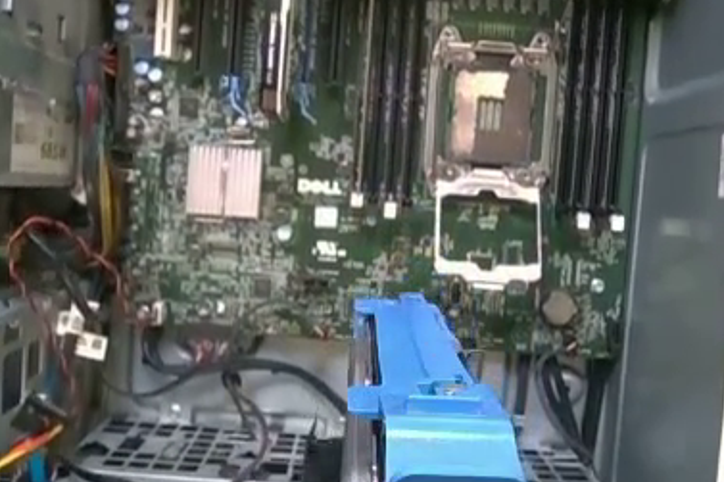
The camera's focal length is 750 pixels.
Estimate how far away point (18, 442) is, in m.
0.309
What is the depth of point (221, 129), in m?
0.457
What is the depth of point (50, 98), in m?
0.388
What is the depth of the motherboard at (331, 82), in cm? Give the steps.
Physical size ≈ 31.2 cm
Edges: (121, 69), (637, 103)
Size in pixels = √((637 − 121)² + (103 − 69)²) = 517 px
Distance from the camera = focal length × physical size / size in pixels = 750 × 31.2 / 517 = 45.3 cm
